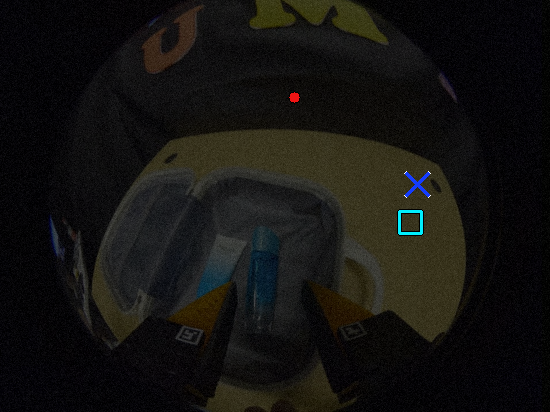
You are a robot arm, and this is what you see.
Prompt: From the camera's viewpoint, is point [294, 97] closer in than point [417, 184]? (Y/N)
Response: N

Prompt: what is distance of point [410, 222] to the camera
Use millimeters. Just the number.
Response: 257

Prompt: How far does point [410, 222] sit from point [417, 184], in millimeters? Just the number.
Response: 129

